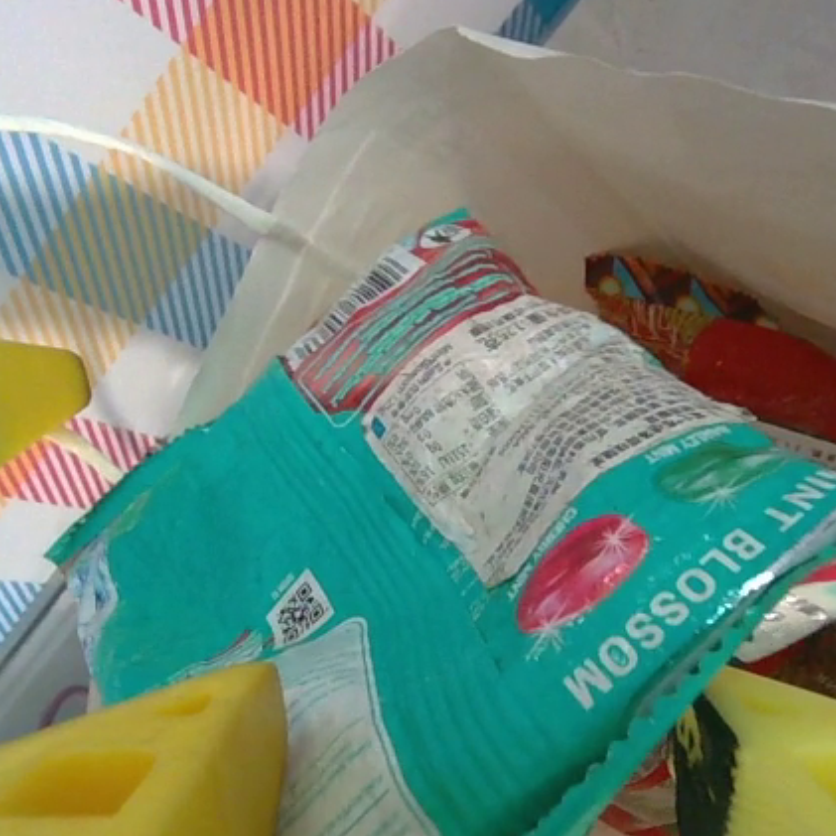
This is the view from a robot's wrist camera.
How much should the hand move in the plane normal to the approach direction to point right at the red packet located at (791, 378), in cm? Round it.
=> 11 cm to the right, 3 cm down.
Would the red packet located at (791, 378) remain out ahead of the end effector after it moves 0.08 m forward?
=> Yes.
